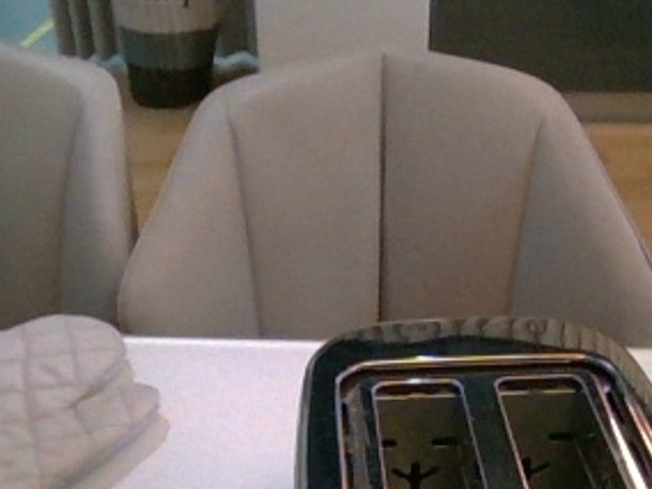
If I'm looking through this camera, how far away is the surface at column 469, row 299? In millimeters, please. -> About 904 millimeters
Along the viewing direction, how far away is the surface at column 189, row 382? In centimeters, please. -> About 72.0 centimeters
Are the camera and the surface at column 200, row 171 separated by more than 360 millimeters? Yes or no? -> Yes
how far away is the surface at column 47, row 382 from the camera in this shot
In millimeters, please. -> About 664 millimeters
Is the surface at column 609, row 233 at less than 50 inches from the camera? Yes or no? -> Yes
